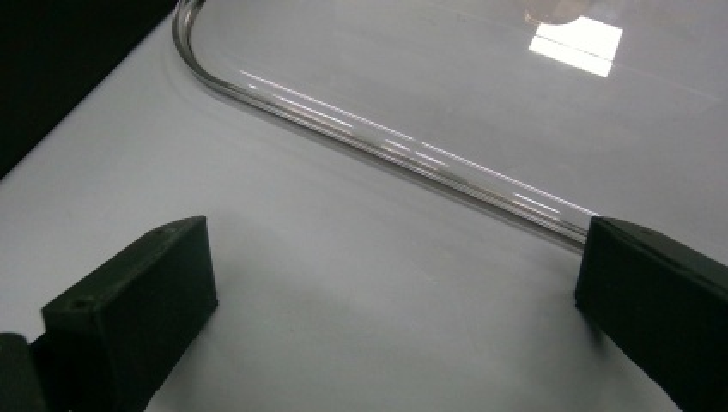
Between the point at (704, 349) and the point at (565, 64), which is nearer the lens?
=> I'd say the point at (704, 349).
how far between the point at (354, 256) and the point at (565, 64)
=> 0.131 m or so.
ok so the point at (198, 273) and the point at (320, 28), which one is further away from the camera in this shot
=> The more distant is the point at (320, 28).
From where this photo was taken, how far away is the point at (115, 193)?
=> The camera is 0.152 m from the point at (115, 193).
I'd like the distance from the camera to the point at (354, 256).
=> Maybe 0.139 m.
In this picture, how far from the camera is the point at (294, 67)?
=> Looks like 0.173 m.
